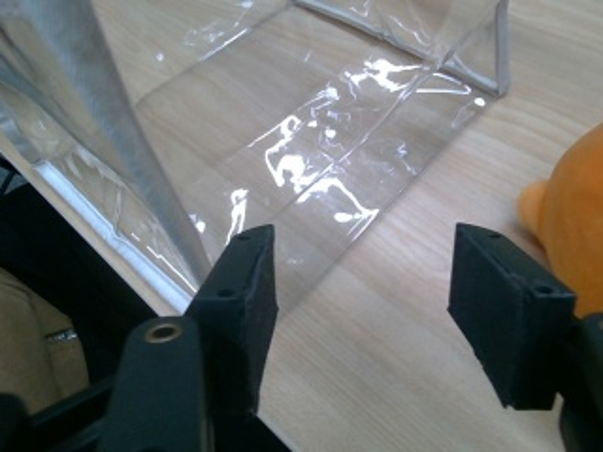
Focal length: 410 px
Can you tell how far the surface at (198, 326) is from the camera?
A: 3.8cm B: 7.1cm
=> B
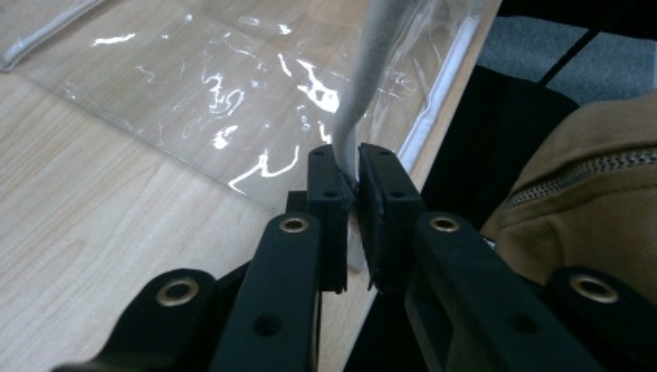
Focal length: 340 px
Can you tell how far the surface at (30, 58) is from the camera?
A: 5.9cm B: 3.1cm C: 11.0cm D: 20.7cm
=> D
